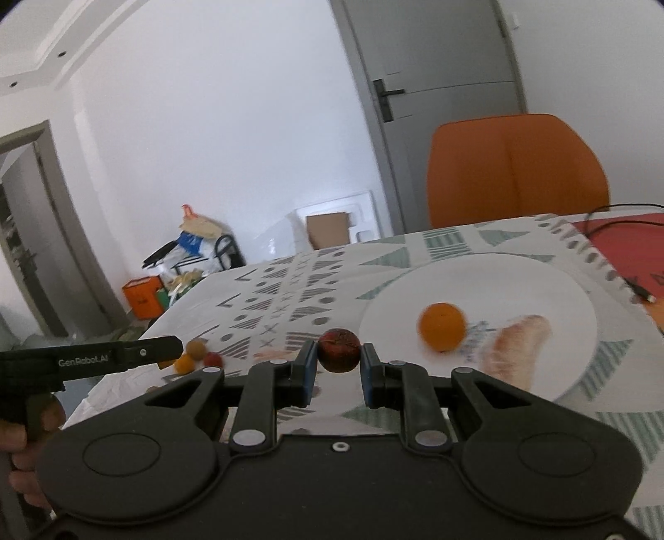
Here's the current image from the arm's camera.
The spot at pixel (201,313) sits 0.5 meters from the camera.
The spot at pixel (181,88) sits 1.5 meters from the camera.
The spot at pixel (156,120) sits 1.7 meters from the camera.
